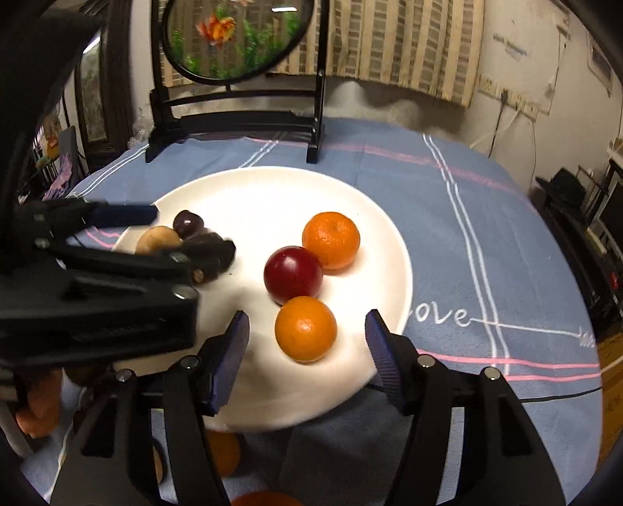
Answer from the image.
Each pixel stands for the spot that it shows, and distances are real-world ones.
Q1. What's the length of the vector from the point at (269,127) to the point at (391,61)?
A1. ~25.7 inches

Q2. Estimate the distance from the camera to the point at (409,225).
A2. ~9.4 inches

Q3. Let me know the depth of the point at (221,419).
A3. ~3.7 inches

